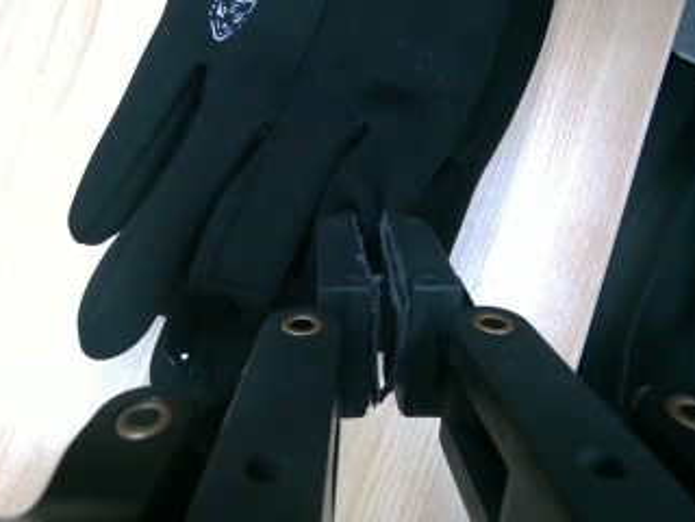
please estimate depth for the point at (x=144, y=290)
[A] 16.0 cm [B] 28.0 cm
A
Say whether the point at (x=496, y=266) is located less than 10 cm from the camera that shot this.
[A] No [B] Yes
A
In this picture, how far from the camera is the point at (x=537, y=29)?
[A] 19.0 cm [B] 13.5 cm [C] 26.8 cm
A
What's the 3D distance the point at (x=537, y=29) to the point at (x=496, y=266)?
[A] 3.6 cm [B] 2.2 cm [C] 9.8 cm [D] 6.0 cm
C
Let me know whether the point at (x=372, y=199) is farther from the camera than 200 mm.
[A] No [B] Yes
A
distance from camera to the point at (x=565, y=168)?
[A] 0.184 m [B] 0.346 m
A
